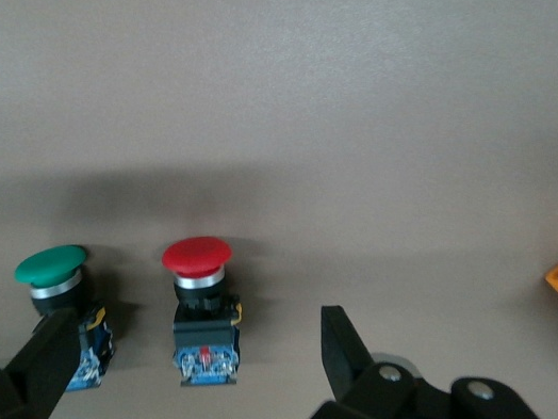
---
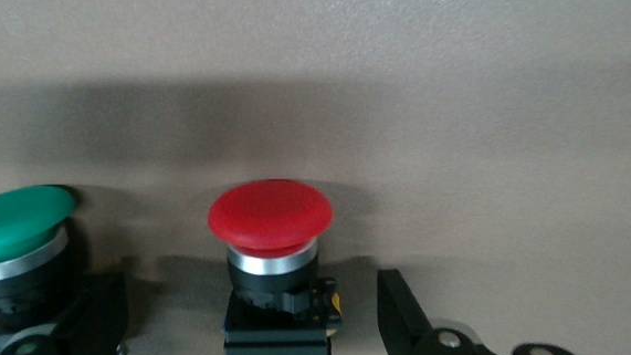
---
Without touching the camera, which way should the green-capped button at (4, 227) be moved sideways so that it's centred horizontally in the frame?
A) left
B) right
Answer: B
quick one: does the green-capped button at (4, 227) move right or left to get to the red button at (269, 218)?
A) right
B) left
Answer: A
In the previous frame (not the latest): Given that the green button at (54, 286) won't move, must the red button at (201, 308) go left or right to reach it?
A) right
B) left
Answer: B
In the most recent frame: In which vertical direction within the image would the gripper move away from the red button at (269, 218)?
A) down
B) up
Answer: A
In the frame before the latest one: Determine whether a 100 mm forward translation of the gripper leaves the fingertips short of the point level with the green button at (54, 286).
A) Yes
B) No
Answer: B
